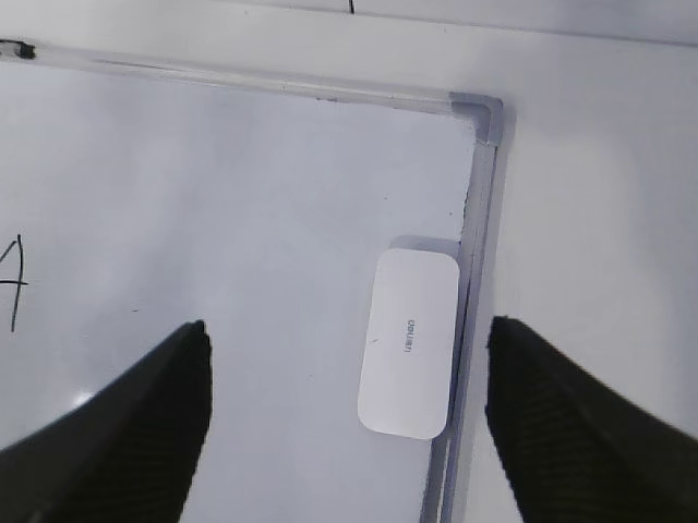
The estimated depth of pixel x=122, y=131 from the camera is 19.3 inches.
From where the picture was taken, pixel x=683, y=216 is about 16.4 inches away.
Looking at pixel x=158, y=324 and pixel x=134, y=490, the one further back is pixel x=158, y=324.
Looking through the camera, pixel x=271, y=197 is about 17.9 inches away.
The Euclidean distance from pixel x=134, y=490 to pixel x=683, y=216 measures 17.5 inches.
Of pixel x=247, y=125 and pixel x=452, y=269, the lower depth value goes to pixel x=452, y=269.
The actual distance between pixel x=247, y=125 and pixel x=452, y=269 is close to 8.9 inches.
